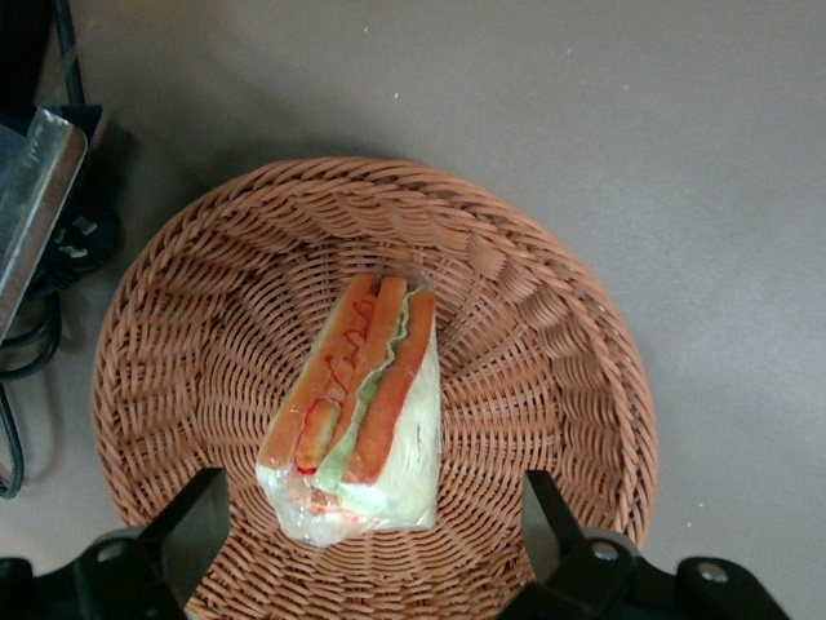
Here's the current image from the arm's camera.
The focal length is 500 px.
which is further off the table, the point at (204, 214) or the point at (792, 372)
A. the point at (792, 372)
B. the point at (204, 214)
B.
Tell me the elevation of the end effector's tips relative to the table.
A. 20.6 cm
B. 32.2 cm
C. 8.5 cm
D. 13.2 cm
D.
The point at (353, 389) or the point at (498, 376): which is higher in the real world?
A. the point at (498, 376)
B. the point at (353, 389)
B.
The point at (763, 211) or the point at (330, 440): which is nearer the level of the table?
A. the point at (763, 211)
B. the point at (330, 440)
A.
